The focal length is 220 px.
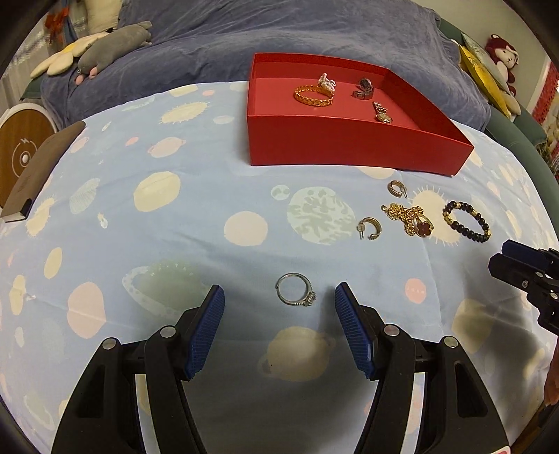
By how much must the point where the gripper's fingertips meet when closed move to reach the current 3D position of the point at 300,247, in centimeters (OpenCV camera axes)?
(1.3, -2.6, 1.0)

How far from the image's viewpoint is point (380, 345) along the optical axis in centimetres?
7.0

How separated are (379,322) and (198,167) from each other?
0.176m

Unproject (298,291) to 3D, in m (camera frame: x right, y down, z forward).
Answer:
(0.011, 0.034, 0.126)

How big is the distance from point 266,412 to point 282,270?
3.44 inches

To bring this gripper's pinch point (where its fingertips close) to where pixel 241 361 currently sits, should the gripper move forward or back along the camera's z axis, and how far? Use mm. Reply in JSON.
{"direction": "back", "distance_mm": 27}

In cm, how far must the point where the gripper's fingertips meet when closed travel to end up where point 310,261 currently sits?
2.7

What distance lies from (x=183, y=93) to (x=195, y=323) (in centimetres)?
33.6

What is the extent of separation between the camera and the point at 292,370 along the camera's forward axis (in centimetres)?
10.2

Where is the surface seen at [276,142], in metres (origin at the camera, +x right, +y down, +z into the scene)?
(-0.004, -0.072, 0.158)

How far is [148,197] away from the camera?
15.6cm

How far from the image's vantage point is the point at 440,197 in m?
0.177

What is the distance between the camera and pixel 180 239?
5.45 inches

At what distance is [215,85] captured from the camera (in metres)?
0.279

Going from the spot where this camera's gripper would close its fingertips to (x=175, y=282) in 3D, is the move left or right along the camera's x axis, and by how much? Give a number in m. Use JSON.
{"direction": "left", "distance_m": 0.066}

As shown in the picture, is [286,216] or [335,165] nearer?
[286,216]

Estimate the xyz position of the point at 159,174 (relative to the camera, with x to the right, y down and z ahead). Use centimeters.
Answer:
(-10.9, -5.4, 16.9)

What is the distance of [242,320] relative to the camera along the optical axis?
0.115 m

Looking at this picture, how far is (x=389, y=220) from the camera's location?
0.158 metres

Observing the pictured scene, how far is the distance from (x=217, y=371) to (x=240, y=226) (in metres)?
0.095

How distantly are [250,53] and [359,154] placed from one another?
0.655 meters

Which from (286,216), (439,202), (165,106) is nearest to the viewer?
(286,216)

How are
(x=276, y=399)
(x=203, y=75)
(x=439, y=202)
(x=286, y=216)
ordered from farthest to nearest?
1. (x=203, y=75)
2. (x=439, y=202)
3. (x=286, y=216)
4. (x=276, y=399)

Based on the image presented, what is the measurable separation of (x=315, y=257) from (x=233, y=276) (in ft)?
0.174

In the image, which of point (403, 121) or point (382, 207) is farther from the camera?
point (403, 121)

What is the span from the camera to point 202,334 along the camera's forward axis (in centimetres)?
8.1

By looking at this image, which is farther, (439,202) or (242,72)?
(242,72)
